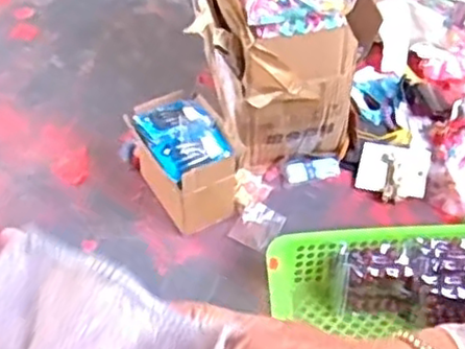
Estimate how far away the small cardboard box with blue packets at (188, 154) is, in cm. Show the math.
Edges: (153, 99), (215, 225)
True span ≈ 18.8 cm
Span in pixels = √((215 - 153)² + (225 - 99)²) = 140 px
Focal length ≈ 710 px
Depth = focal length × true span / span in pixels = 710 × 18.8 / 140 = 95.3 cm
